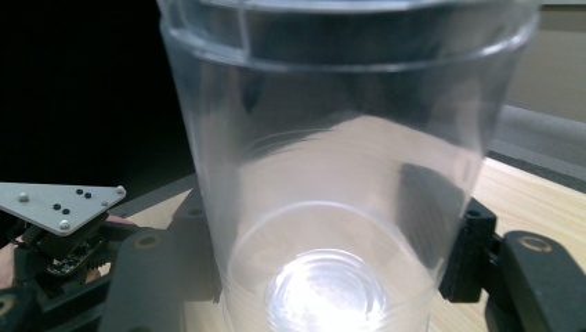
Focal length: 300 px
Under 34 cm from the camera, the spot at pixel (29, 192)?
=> Yes
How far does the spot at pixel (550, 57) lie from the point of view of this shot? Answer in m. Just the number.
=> 1.195
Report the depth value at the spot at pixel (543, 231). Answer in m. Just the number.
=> 0.338
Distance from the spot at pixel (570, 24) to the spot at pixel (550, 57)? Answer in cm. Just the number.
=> 12.2
